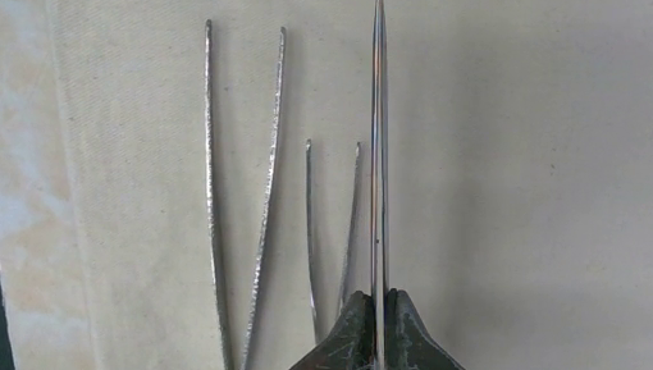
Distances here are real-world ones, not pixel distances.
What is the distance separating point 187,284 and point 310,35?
0.083 m

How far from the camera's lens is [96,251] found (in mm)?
172

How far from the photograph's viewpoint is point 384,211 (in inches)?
6.48

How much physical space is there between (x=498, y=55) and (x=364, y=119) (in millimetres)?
43

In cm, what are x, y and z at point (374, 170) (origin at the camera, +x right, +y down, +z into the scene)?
(1.4, -0.4, 16.3)

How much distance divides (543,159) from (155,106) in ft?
0.373

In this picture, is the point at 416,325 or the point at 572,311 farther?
the point at 572,311

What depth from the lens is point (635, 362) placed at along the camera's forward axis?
0.568ft

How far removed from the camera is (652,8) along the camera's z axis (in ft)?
0.501

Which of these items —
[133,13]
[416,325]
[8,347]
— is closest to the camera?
[416,325]

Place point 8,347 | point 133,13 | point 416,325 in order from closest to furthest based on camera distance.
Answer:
point 416,325
point 133,13
point 8,347

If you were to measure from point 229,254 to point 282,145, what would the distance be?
1.45 inches

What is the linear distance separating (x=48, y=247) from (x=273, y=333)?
0.233 ft

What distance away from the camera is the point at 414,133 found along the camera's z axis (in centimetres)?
16.2

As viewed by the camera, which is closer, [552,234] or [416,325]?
[416,325]

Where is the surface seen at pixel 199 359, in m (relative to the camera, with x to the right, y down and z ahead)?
(-0.040, 0.055, 0.178)

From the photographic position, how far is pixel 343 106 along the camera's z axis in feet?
0.530

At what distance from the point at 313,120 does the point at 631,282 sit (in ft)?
0.375

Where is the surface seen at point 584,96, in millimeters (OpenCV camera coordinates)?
(77, -26, 158)

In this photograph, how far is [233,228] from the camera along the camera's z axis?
0.556ft

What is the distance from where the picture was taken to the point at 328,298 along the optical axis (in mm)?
173

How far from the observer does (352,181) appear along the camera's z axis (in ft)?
0.543
